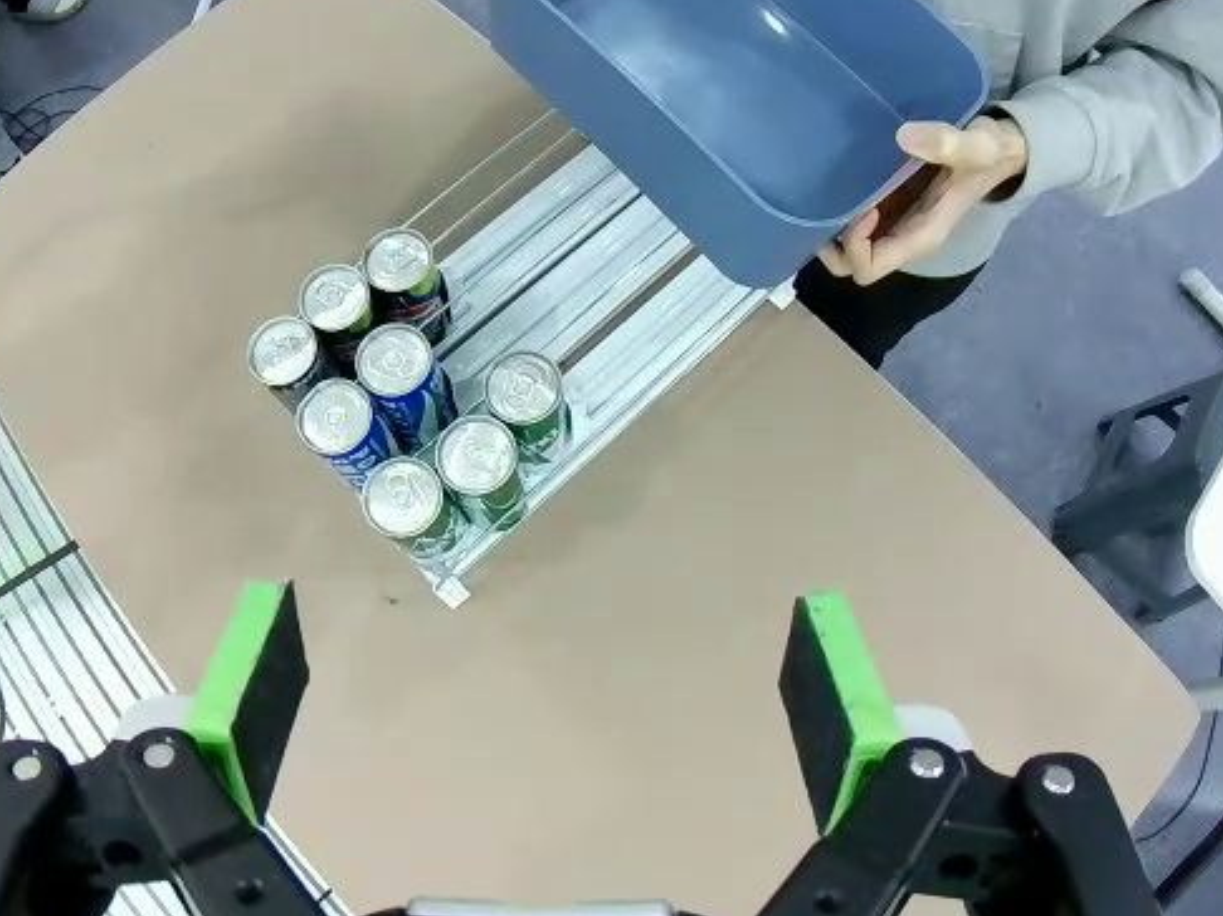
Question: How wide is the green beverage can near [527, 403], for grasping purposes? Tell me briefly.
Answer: About 4.5 cm, judging by the image.

